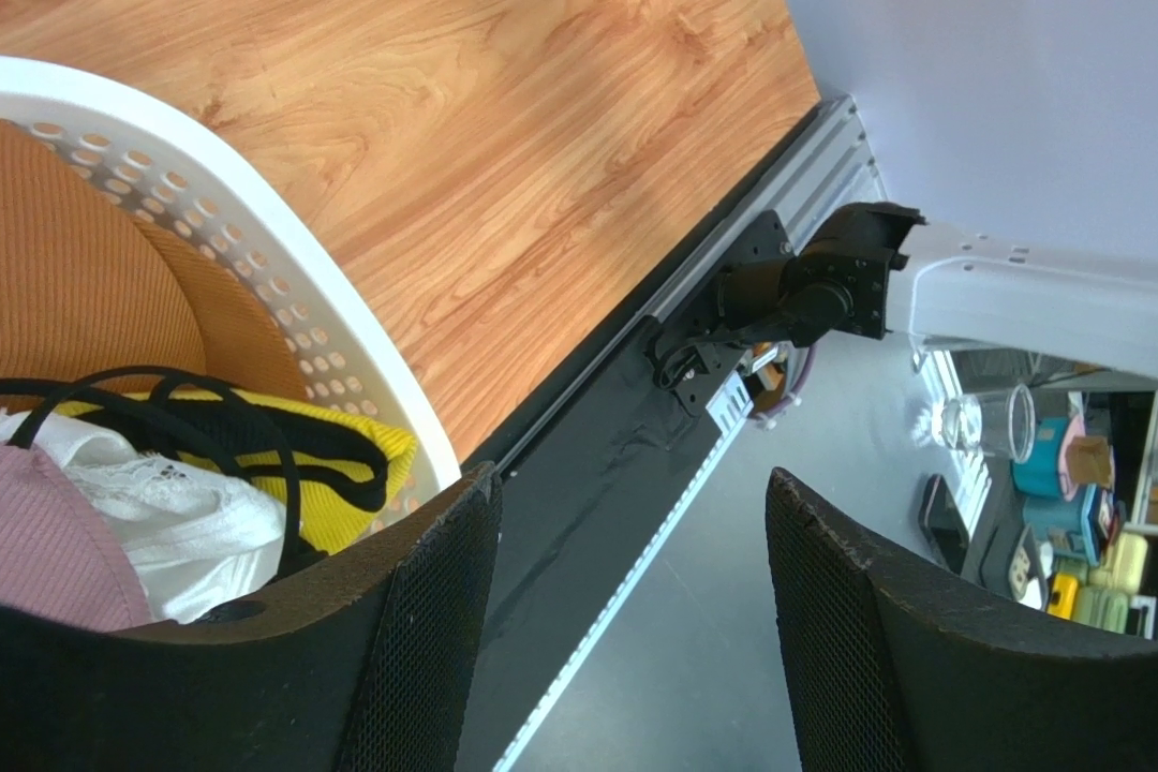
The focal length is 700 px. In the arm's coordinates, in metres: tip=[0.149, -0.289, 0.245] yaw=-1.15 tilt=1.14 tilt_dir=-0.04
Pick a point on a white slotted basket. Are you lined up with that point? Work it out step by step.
White slotted basket: at (262, 273)
Where the gripper would land if lowered vertically: (377, 464)
Gap right in the picture ≈ -0.027 m
Gap up in the picture ≈ 0.069 m
Picture right, in the arm's axes = (cos(yaw), sin(yaw)) = (cos(-1.15), sin(-1.15)) = (0.408, -0.913)
Picture up, in the arm's axes = (-sin(yaw), cos(yaw)) = (0.913, 0.408)
Move = gap right * picture right + gap up * picture up = -0.027 * (0.408, -0.913) + 0.069 * (0.913, 0.408) = (0.052, 0.053) m
Target = tip + move = (0.149, -0.289) + (0.052, 0.053) = (0.201, -0.236) m
Length of the move = sqrt(0.052^2 + 0.053^2) = 0.074 m
Lined up (within 0.02 m)? 0.074 >= 0.02, so no
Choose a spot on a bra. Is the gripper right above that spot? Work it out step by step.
Bra: at (11, 532)
Where the gripper would land if lowered vertically: (377, 464)
Gap right in the picture ≈ -0.095 m
Gap up in the picture ≈ -0.016 m
Picture right, in the arm's axes = (cos(yaw), sin(yaw)) = (cos(-1.15), sin(-1.15)) = (0.408, -0.913)
Picture up, in the arm's axes = (-sin(yaw), cos(yaw)) = (0.913, 0.408)
Move = gap right * picture right + gap up * picture up = -0.095 * (0.408, -0.913) + (-0.016) * (0.913, 0.408) = (-0.053, 0.080) m
Target = tip + move = (0.149, -0.289) + (-0.053, 0.080) = (0.096, -0.209) m
Length of the move = sqrt((-0.053)^2 + 0.080^2) = 0.096 m
Lined up (within 0.02 m)? 0.096 >= 0.02, so no
